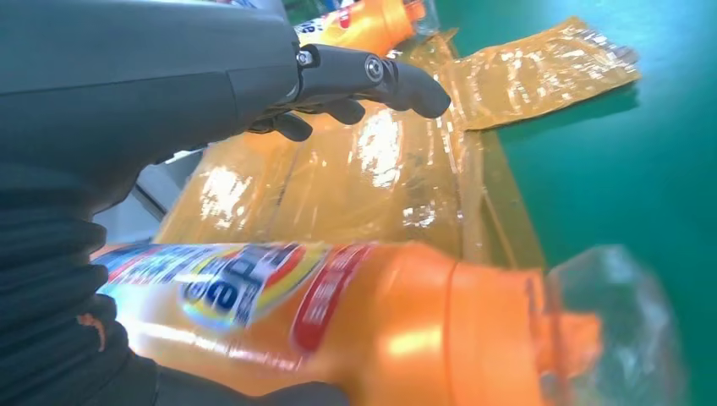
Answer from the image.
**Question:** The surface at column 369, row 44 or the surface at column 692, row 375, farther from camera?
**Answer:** the surface at column 369, row 44

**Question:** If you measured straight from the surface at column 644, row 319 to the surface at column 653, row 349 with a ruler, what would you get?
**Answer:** 1.3 centimeters

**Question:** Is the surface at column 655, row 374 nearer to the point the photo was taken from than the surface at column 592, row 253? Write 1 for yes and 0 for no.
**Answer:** 1

